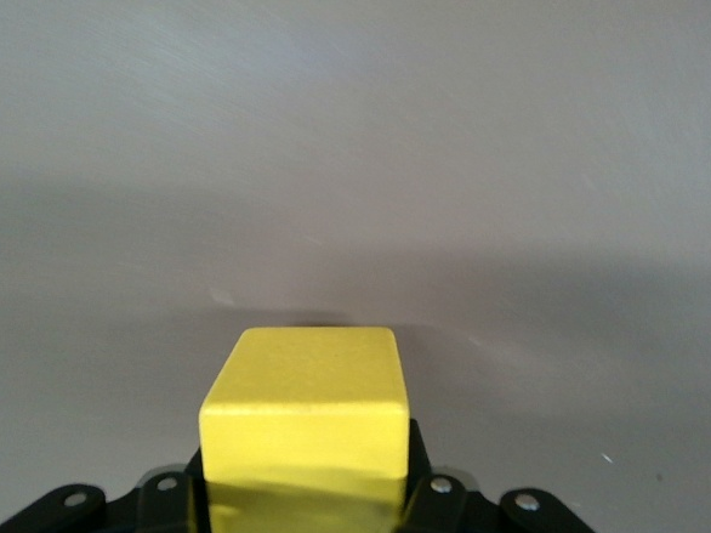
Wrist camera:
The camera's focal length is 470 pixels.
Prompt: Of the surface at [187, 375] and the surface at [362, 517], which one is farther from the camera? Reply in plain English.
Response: Depth comparison of the surface at [362, 517] and the surface at [187, 375]: the farther is the surface at [187, 375].

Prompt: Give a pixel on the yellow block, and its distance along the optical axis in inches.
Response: [306, 400], 4 inches

